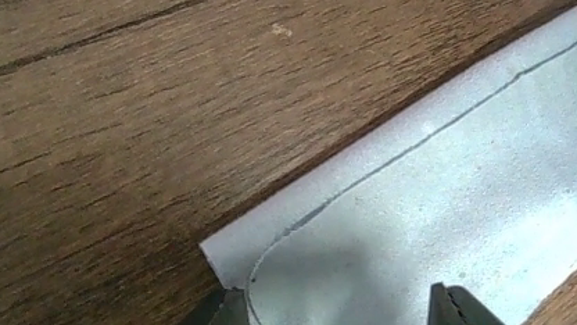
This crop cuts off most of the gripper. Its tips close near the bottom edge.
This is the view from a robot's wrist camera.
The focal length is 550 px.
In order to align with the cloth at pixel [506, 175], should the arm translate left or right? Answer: Should be right.
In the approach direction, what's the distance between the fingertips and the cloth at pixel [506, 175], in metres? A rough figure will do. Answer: 0.03 m in the pointing direction.
